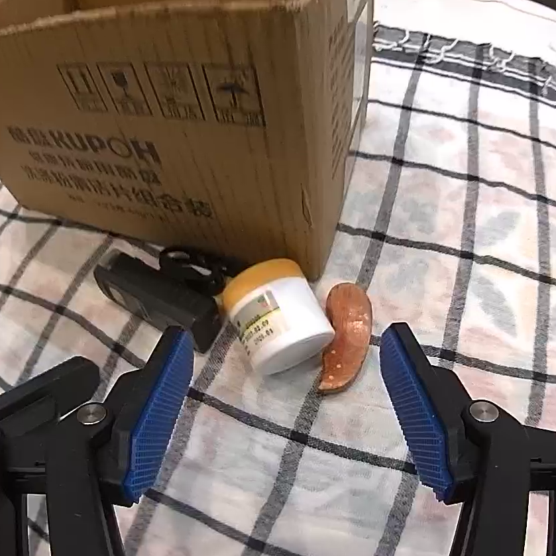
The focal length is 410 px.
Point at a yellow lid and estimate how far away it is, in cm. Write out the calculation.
Position in the image: (272, 269)
Opposite edges: (222, 299), (295, 262)
Span in pixels = sqrt((295 - 222)^2 + (299 - 262)^2) = 82 px
Actual span: about 3.6 cm
Depth = focal length * actual span / span in pixels = 410 * 3.6 / 82 = 18.0 cm
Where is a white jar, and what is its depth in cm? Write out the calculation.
Position in the image: (272, 308)
Opposite edges: (238, 333), (314, 295)
Span in pixels = sqrt((314 - 238)^2 + (333 - 295)^2) = 85 px
Actual span: about 3.6 cm
Depth = focal length * actual span / span in pixels = 410 * 3.6 / 85 = 17.4 cm
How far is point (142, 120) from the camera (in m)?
0.141
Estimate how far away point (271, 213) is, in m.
0.166
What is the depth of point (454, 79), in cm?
31.1
